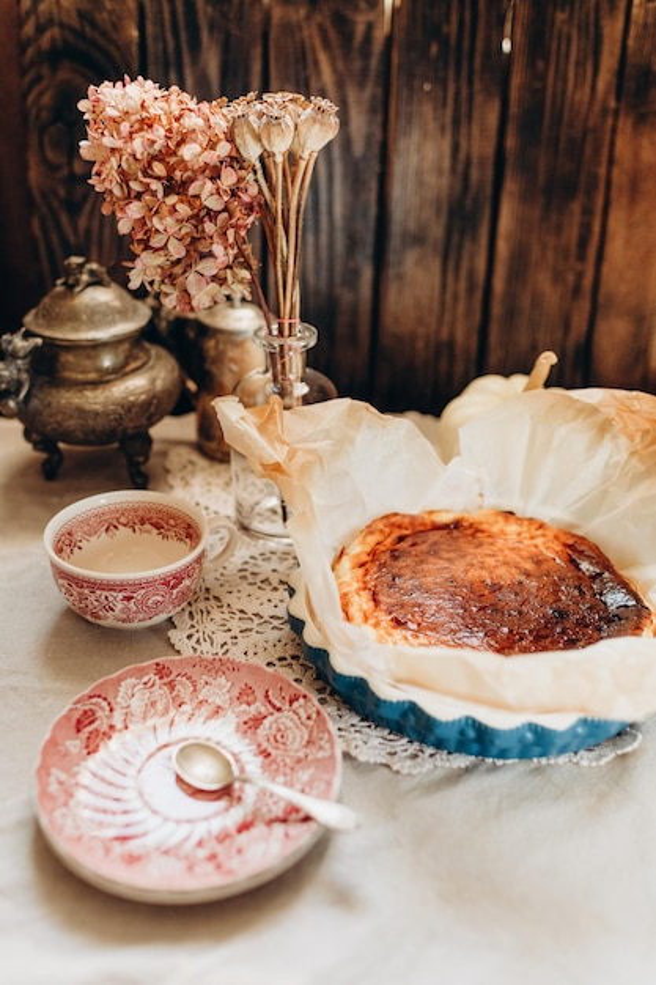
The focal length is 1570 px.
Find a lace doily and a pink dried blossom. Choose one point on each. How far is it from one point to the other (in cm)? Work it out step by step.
Lace doily: pixel (279, 649), depth ≈ 93.2 cm
Pink dried blossom: pixel (173, 189), depth ≈ 91.7 cm
Offset across the image ≈ 27.7 cm
Depth offset = 93.2 - 91.7 = 1.5 cm
Straight-line distance = sqrt(offset across the image^2 + depth offset^2) = sqrt(27.7^2 + 1.5^2) = 27.7 cm
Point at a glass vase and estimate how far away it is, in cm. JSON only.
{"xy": [258, 392], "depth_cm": 104.7}
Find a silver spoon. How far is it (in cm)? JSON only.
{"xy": [224, 774], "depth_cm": 81.2}
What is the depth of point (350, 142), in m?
1.149
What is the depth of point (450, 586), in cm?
91.2
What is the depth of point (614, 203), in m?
1.141
